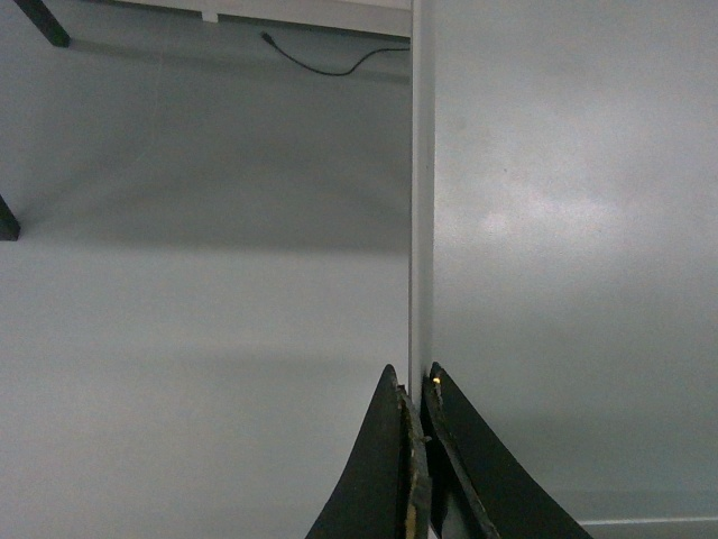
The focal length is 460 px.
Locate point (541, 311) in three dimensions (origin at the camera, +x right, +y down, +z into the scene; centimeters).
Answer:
(4.4, 0.8, 11.6)

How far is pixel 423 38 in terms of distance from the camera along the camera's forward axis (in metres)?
0.12

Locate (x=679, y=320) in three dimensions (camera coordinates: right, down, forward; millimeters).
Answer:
(85, 11, 123)

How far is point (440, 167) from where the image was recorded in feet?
0.38

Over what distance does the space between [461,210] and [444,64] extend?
3.7 centimetres

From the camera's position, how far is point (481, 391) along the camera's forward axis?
113 mm

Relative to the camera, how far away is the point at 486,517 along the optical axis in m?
0.06

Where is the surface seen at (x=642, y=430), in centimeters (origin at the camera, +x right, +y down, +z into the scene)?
(7.0, 3.9, 11.5)

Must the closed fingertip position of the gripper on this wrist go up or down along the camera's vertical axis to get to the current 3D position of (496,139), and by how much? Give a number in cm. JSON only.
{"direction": "up", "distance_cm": 5.9}

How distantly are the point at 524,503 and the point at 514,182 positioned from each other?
82 mm

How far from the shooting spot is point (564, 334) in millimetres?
116

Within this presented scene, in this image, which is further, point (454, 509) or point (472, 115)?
point (472, 115)

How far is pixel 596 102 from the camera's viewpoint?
126 millimetres

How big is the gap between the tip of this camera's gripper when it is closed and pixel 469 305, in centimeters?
2.6

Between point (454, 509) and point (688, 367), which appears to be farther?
point (688, 367)

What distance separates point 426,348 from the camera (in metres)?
0.10

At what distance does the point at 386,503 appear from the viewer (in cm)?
6.3

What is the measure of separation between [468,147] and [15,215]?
115.0 centimetres

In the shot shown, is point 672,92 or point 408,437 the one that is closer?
point 408,437

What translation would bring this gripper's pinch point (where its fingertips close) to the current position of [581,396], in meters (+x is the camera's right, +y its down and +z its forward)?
(0.045, 0.007, 0.014)

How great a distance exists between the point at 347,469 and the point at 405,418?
0.02 meters

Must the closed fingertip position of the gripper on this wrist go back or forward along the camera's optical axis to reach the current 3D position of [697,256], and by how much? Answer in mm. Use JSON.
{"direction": "forward", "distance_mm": 28}

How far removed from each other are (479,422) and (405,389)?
16 millimetres

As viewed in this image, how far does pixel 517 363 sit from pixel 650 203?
0.203ft

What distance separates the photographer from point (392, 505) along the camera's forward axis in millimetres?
60
